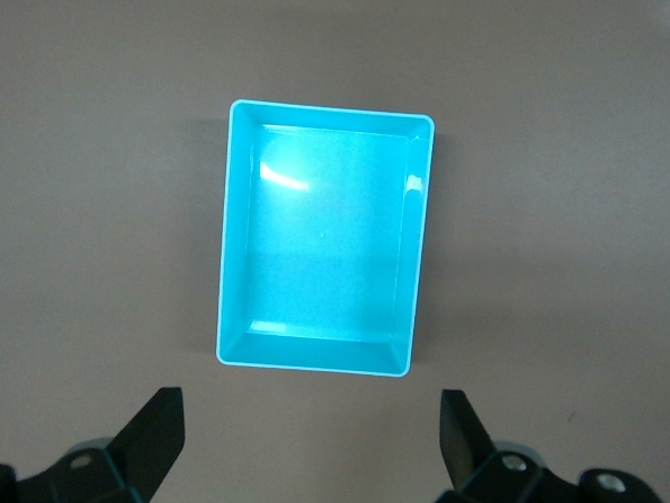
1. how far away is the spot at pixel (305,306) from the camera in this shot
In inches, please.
The depth is 25.2 inches.
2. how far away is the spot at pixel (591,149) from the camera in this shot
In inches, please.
The depth is 24.3 inches.
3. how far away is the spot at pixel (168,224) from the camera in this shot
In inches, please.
The depth is 24.5 inches.
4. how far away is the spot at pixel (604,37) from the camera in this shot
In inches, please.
The depth is 23.7 inches.
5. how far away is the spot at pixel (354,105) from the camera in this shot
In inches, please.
The depth is 23.9 inches.
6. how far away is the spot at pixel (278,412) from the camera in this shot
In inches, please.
The depth is 25.9 inches.
